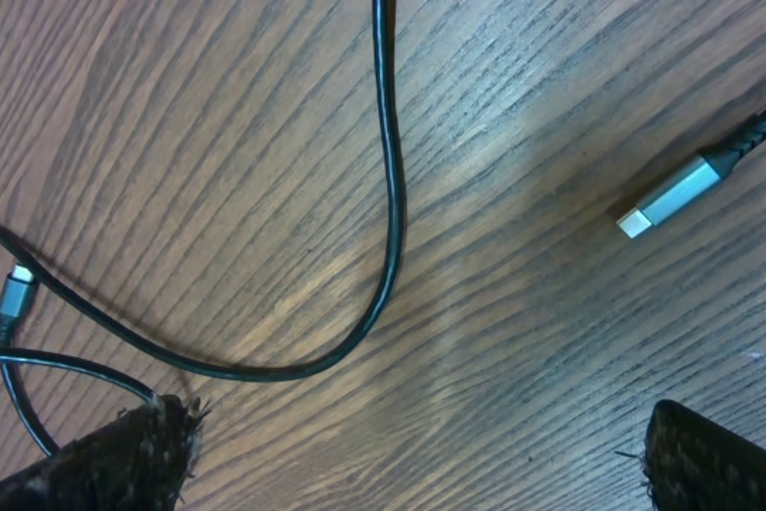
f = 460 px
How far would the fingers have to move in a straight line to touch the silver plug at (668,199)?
Approx. 3.4 inches.
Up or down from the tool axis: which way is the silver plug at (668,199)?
Up.
